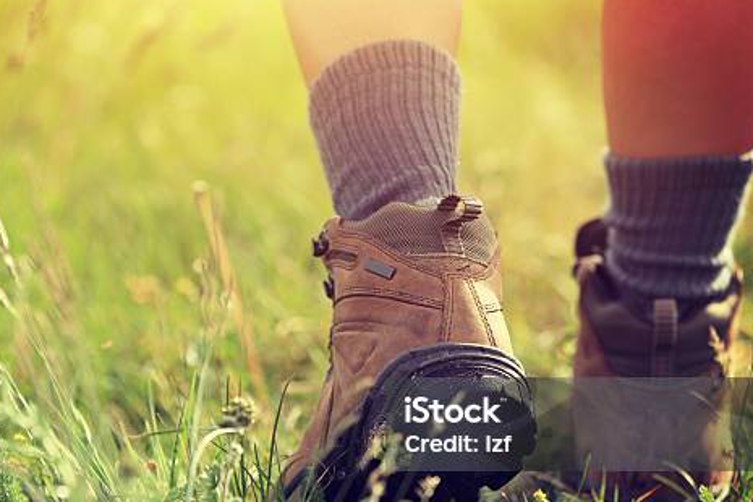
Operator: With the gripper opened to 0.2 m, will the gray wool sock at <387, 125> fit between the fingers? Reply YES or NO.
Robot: YES
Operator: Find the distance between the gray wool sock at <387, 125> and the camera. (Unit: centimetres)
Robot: 111.3 cm
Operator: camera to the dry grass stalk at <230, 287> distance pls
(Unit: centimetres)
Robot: 114.0 cm
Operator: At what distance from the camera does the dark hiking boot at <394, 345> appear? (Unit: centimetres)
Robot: 104.8 cm
